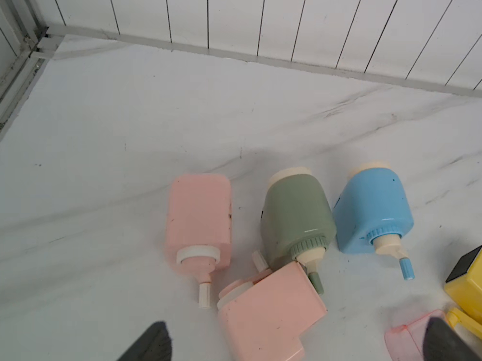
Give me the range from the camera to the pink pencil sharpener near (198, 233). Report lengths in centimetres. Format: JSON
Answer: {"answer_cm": 25.7}
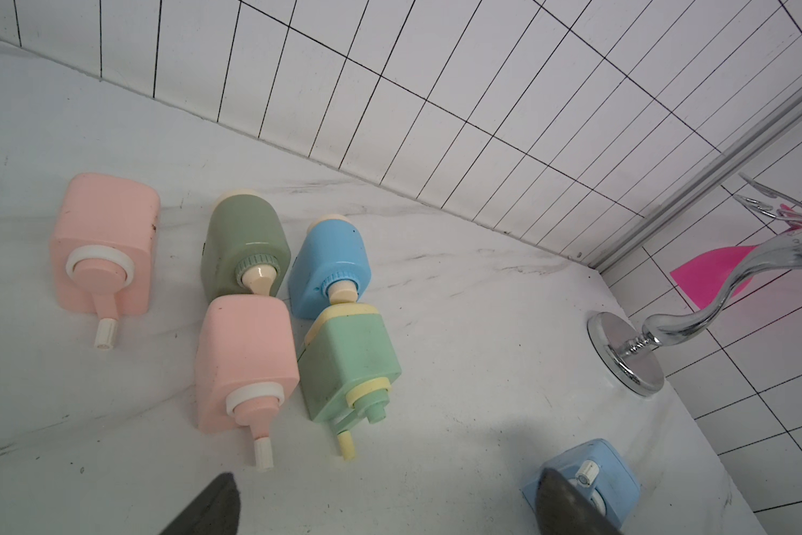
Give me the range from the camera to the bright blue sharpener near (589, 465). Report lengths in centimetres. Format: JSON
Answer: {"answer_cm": 28.8}
